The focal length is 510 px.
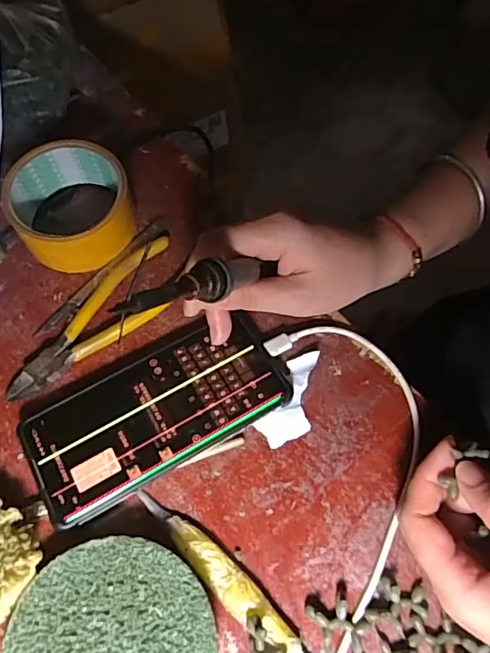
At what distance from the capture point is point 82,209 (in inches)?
16.08

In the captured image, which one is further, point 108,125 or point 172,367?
point 108,125

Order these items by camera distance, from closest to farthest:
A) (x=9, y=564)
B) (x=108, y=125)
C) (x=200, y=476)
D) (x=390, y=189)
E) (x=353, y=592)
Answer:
(x=9, y=564) → (x=353, y=592) → (x=200, y=476) → (x=108, y=125) → (x=390, y=189)

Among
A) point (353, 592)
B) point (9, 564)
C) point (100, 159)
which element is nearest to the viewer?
point (9, 564)

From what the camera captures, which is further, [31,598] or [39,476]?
[39,476]

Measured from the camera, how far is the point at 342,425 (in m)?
0.33

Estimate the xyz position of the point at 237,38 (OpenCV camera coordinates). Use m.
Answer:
(-0.023, -0.851, 1.517)

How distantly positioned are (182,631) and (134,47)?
26.83 inches

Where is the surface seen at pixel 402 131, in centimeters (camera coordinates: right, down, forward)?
(42.6, -53.0, 139.6)

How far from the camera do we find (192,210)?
40.9 cm

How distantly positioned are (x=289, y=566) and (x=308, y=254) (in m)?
0.18

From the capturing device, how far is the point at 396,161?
4.357 ft

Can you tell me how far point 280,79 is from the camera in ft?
5.25

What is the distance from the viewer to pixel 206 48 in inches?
28.27

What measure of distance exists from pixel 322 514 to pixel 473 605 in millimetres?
94

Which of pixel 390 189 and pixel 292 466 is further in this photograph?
pixel 390 189

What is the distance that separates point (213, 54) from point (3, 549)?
0.69 meters

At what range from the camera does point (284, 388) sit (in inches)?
12.96

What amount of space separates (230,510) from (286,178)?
3.366 ft

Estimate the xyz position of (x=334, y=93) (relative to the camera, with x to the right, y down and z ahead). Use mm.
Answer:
(277, -728, 1604)

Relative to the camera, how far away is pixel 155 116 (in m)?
0.45

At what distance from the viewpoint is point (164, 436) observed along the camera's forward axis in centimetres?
31.6
